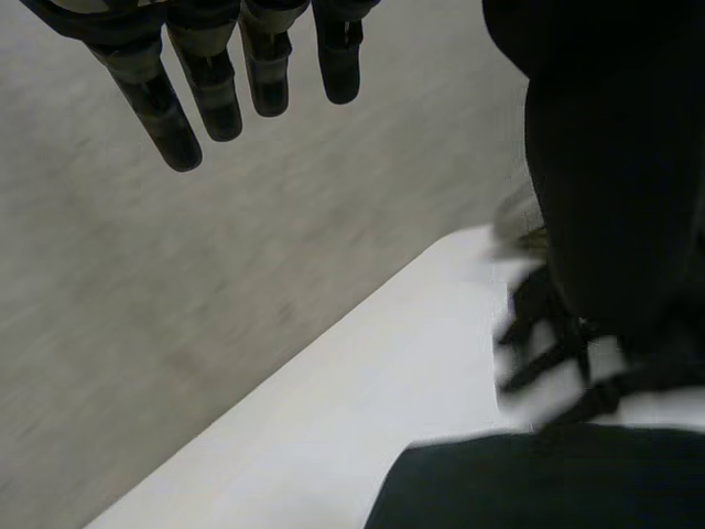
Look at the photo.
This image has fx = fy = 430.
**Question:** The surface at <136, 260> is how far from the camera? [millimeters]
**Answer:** 598 mm

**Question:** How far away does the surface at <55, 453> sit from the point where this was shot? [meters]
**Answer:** 0.526 m

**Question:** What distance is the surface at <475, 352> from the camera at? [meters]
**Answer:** 0.484 m

